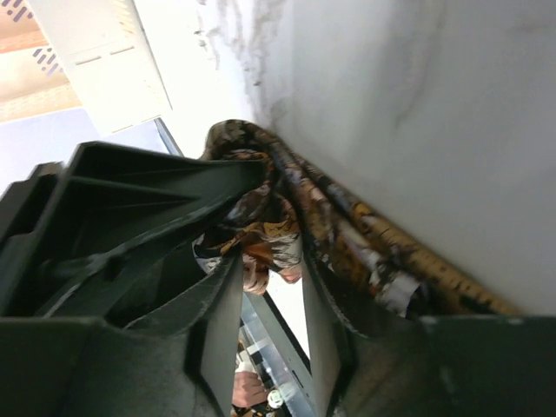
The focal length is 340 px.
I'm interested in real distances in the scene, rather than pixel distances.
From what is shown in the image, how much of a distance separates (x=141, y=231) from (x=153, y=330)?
67 millimetres

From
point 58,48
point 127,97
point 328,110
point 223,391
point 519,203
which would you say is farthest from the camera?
point 127,97

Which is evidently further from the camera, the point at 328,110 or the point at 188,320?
the point at 328,110

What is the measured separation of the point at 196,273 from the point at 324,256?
6.8 centimetres

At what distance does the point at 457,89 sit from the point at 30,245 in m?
0.120

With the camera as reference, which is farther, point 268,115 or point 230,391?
point 268,115

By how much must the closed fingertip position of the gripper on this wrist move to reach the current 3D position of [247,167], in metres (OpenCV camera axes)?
(-0.011, -0.039, 0.003)

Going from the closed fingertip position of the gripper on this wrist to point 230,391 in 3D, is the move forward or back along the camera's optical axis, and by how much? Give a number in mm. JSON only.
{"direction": "back", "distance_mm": 52}

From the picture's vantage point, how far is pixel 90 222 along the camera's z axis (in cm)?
13.2

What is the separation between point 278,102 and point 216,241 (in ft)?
0.210

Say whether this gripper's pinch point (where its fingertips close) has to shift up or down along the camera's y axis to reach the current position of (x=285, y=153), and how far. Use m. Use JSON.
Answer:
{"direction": "up", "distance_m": 0.044}

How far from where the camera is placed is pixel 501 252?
69 mm

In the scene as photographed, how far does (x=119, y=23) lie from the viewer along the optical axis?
345mm

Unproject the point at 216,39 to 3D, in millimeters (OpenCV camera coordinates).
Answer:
(-30, -84, 167)

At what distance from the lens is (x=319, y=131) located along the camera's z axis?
0.381ft

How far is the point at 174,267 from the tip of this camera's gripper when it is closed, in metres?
0.051

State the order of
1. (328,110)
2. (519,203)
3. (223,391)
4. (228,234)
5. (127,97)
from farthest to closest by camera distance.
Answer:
(127,97)
(228,234)
(328,110)
(223,391)
(519,203)

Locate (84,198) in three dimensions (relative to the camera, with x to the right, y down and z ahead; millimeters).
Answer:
(-76, -4, 133)

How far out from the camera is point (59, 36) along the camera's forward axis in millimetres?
326

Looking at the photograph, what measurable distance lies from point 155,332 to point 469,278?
7.1cm

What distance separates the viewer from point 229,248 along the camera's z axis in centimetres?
14.4

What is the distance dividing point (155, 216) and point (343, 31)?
94 millimetres

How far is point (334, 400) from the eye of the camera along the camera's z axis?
0.069 meters

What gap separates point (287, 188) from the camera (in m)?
0.142

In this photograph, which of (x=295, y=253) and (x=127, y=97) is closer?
(x=295, y=253)

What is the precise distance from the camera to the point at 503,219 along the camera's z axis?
0.216ft

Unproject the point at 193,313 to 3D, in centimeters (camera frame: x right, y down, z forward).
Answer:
(-2.0, 2.5, 8.1)
